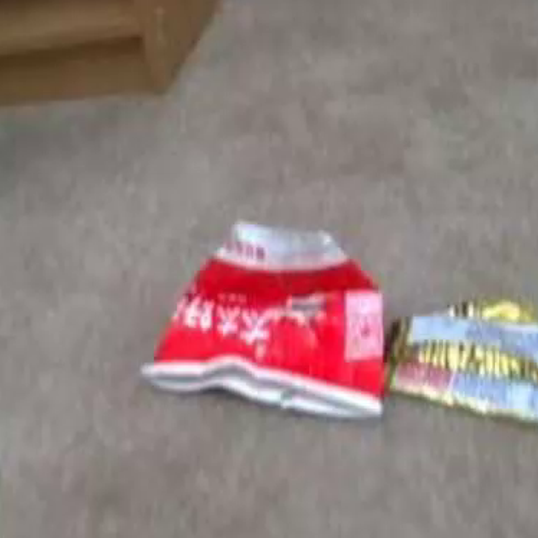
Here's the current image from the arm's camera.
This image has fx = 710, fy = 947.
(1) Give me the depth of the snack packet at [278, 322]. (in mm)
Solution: around 467 mm
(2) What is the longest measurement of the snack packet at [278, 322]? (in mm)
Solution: around 145 mm
